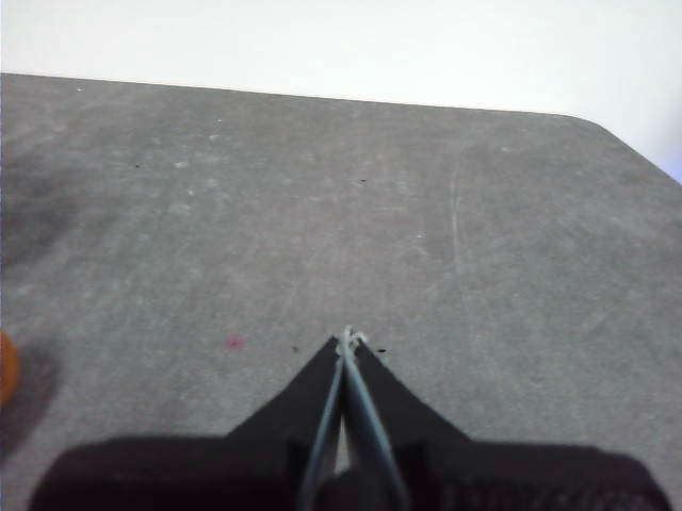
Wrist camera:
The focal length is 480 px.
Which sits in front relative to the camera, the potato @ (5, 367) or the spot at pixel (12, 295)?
The potato @ (5, 367).
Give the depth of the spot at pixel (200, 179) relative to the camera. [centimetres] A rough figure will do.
47 cm.
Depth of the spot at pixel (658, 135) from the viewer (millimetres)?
788 mm.
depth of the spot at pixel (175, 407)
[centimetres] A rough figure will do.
25 cm.
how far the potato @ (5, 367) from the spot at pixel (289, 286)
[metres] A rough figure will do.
0.17 m.
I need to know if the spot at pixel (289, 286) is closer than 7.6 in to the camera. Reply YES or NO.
NO.
